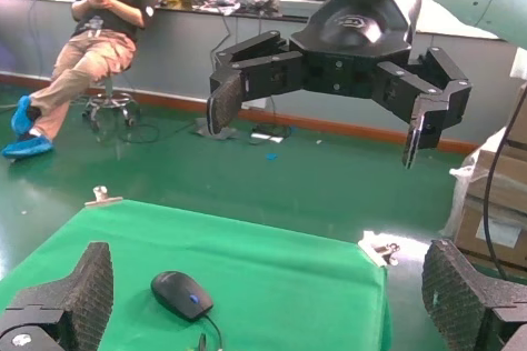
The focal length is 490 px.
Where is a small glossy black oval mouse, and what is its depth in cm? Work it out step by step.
Pixel: (180, 293)
Endpoints: (168, 308), (196, 281)
Span in the image = √((196 - 168)² + (308 - 281)²) = 39 px
Actual span ≈ 5.9 cm
Depth = focal length · actual span / span in the image = 490 · 5.9 / 39 = 74.1 cm
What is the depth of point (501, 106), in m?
2.712
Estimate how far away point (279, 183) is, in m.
2.613
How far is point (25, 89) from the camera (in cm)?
382.9
